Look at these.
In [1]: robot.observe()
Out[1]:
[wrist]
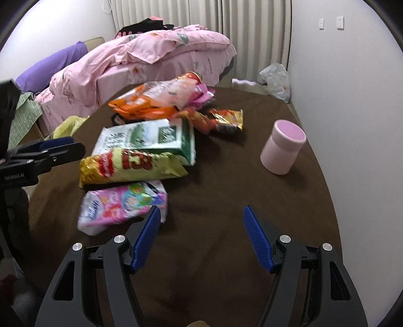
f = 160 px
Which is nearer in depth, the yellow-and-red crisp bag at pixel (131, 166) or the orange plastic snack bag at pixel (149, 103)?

The yellow-and-red crisp bag.

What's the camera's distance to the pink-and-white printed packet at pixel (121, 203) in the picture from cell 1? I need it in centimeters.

16.4 centimetres.

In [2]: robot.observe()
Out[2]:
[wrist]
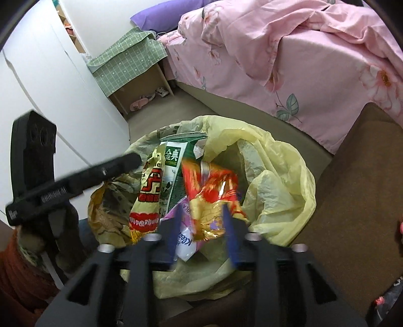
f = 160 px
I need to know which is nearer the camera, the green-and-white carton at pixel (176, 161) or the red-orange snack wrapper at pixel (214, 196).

The red-orange snack wrapper.

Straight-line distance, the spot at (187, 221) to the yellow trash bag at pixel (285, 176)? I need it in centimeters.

10.9 centimetres.

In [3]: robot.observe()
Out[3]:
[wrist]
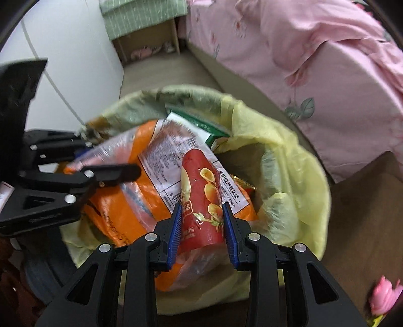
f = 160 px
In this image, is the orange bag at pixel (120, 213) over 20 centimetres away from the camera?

No.

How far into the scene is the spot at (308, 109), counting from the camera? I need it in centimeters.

29.3 centimetres.

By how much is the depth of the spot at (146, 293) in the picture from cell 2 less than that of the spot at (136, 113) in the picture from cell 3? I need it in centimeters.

11.9 centimetres.

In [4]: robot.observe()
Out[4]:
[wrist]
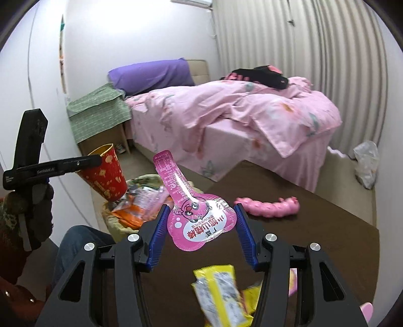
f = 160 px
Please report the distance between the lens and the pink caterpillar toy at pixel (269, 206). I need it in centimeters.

29.6 centimetres.

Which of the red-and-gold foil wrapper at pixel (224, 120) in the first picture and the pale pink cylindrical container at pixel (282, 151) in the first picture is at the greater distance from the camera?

The red-and-gold foil wrapper.

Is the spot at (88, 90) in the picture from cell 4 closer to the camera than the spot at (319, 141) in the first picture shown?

No.

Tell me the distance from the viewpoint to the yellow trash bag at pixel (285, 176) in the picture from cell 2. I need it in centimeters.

12.5 centimetres.

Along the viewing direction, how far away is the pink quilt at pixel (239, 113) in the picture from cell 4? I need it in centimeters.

53.8 centimetres.

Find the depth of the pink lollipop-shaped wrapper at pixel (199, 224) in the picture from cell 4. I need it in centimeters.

10.7 centimetres.

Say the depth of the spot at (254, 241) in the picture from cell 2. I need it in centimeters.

7.3 centimetres.

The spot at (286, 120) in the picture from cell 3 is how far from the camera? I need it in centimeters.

40.2 centimetres.

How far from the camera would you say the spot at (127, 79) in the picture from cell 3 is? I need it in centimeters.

109.9 centimetres.

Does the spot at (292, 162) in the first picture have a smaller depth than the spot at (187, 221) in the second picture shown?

No.

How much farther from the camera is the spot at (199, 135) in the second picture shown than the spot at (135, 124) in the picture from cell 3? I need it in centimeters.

2.5 centimetres.

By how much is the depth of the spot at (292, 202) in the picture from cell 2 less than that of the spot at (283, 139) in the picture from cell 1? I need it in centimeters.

6.7 centimetres.

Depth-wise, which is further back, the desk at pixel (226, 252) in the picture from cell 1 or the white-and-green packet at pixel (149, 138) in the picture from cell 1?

The white-and-green packet.

